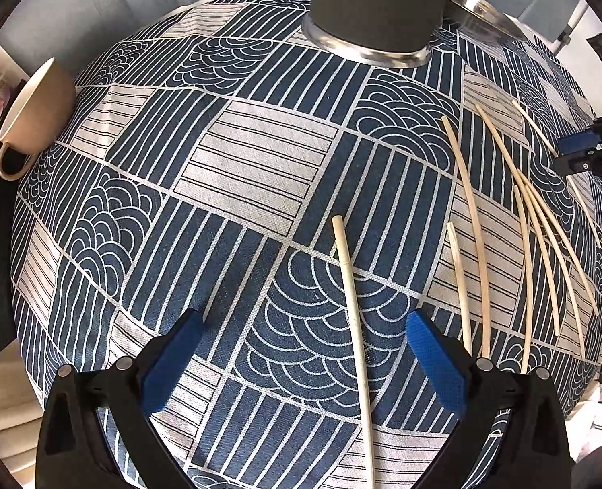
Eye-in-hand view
Estimate the real-world distance between point 361,447 and the blue patterned tablecloth at 244,161. Report lengths in centimetres. Answer missing if you can't see it. Answer: 16.7
So how far is point 423,336 from point 345,83? Report lengths in centimetres. Answer: 15.4
